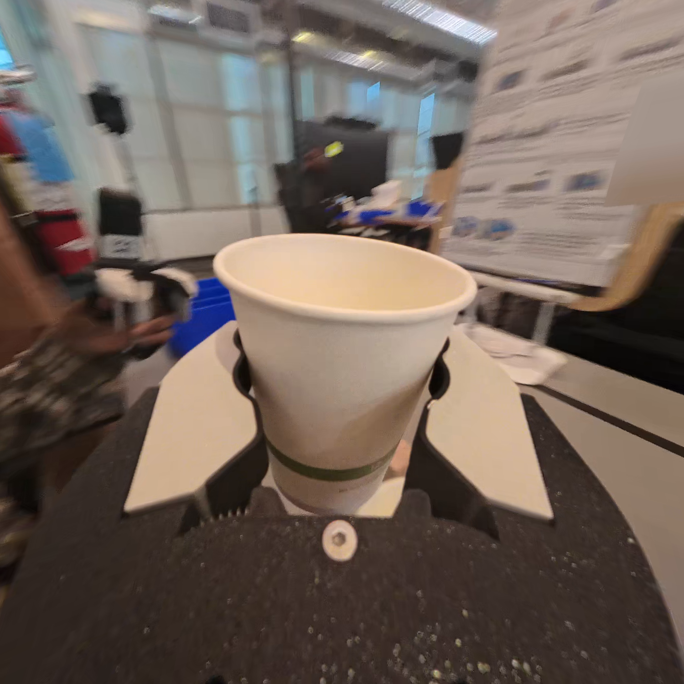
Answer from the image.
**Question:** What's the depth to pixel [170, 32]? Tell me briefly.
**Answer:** Somewhere near 3.54 m.

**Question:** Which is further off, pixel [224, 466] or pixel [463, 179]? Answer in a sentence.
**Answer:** The more distant is pixel [463, 179].

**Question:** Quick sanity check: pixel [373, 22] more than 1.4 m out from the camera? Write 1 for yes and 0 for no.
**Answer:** 1

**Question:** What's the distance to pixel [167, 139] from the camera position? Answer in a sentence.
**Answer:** The camera is 4.04 m from pixel [167, 139].

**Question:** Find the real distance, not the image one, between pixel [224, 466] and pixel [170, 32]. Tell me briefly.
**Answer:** Straight line: 5.59 m.

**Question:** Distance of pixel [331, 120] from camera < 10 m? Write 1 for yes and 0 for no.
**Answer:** 1

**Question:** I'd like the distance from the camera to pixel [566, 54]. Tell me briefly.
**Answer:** Looks like 0.41 m.

